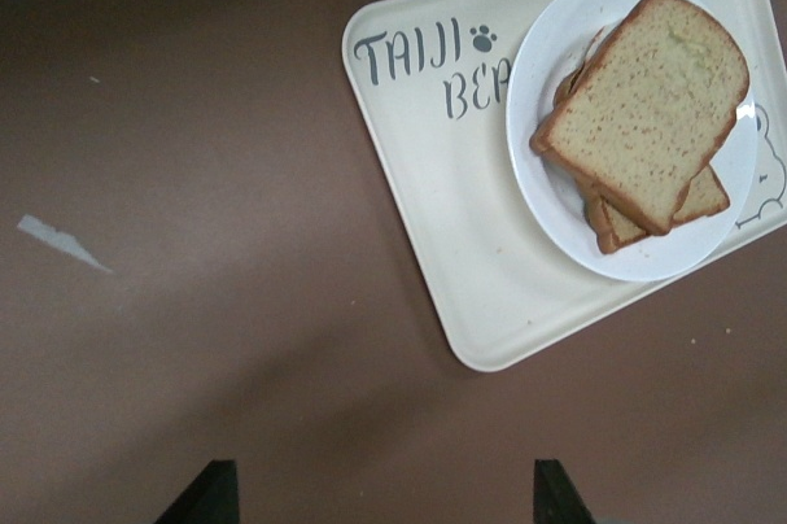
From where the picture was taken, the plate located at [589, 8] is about 363 millimetres away.
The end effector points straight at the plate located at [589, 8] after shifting 134 millimetres right and 242 millimetres up.
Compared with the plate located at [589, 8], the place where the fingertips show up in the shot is lower.
